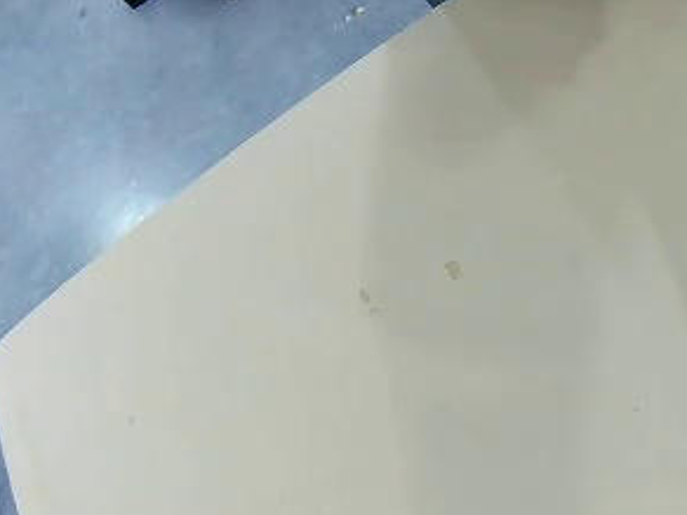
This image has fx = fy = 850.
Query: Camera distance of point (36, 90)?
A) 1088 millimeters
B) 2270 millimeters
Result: B)
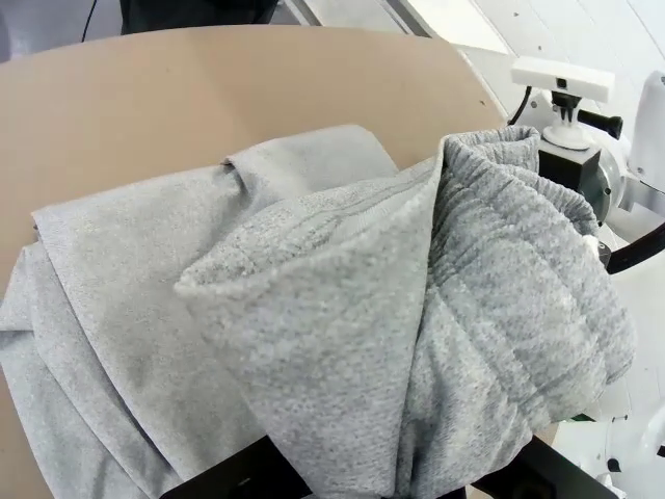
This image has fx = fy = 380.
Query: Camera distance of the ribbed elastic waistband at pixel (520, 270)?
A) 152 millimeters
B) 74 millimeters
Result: B)
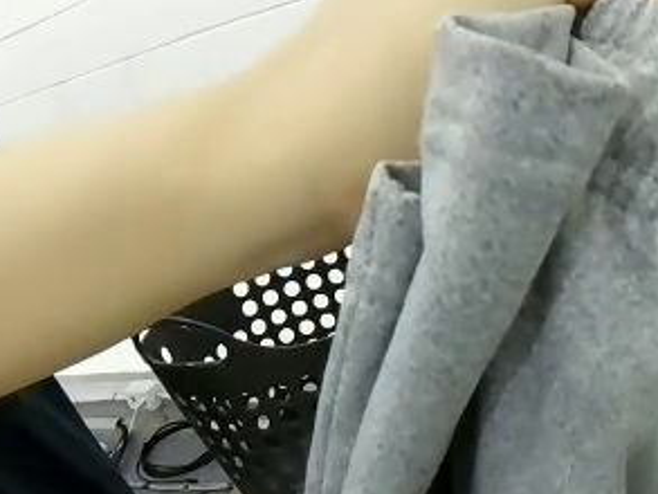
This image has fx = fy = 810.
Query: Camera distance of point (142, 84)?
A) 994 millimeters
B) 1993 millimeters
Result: B)
